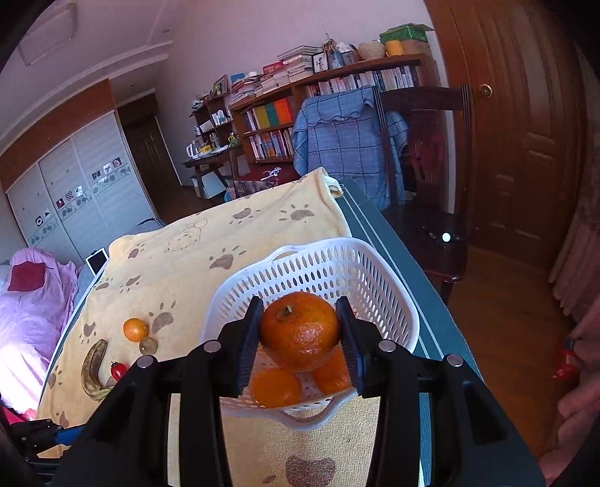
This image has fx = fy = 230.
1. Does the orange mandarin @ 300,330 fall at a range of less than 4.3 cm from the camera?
no
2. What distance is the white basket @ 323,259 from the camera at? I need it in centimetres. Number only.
24.9
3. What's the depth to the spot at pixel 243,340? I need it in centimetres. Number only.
8.4
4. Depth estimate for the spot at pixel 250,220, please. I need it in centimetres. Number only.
47.1
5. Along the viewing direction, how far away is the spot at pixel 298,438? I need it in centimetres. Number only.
14.4
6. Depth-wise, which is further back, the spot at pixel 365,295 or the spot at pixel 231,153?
spot at pixel 231,153
